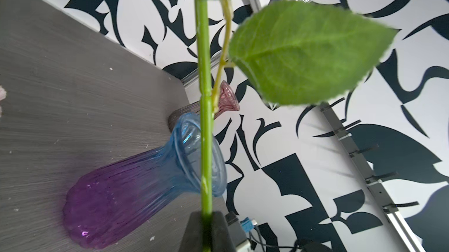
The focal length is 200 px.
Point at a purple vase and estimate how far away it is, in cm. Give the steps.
Location: (115, 198)
Endpoints: (124, 159), (156, 212)
Size in the image = √((156 - 124)² + (212 - 159)²) = 62 px
Physical size ≈ 7.8 cm
Distance = focal length · physical size / size in the image = 200 · 7.8 / 62 = 25.2 cm
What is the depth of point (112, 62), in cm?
53.1
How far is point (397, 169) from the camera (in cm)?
57.2
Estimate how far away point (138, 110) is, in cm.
52.7
